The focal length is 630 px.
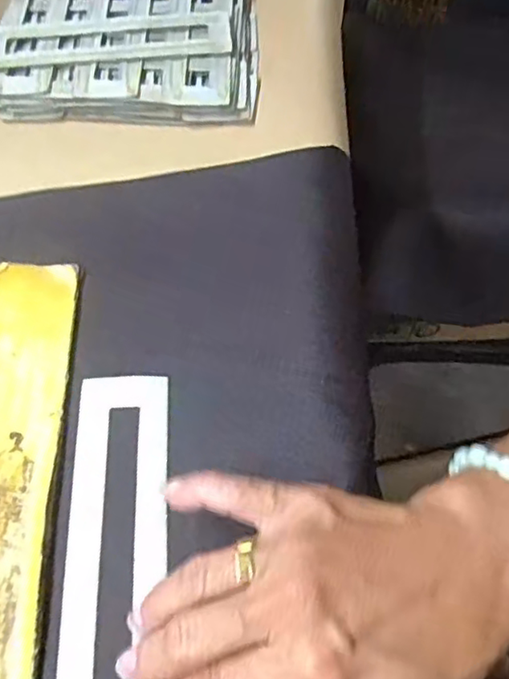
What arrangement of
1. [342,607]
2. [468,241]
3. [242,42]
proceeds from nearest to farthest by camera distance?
[342,607] → [242,42] → [468,241]

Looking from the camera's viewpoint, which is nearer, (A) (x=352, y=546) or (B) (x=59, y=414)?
(A) (x=352, y=546)

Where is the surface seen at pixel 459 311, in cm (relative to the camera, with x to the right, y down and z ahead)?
(22.2, -3.2, 70.0)

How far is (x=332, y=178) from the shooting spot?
0.372m

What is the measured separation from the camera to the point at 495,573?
0.718ft

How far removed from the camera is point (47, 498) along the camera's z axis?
269 millimetres

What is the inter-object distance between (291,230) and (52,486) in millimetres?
185

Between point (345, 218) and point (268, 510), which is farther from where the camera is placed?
point (345, 218)

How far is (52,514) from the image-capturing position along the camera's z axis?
266 mm

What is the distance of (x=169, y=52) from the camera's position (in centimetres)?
38.6

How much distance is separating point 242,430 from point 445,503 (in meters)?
0.097

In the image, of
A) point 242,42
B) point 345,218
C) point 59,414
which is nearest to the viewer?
point 59,414

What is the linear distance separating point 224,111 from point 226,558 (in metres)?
0.260

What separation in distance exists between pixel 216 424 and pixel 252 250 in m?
0.102

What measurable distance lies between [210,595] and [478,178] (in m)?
0.502

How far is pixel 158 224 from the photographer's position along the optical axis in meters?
0.346

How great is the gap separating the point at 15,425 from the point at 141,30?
0.875 ft

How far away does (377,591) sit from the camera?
21.0 cm

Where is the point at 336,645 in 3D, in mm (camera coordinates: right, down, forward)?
(25, 94, 198)

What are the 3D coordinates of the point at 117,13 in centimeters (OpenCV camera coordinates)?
(-9.1, -21.7, 40.6)

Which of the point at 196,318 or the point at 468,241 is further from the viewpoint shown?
the point at 468,241

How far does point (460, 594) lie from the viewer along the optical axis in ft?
0.699

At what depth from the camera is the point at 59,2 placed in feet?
1.350
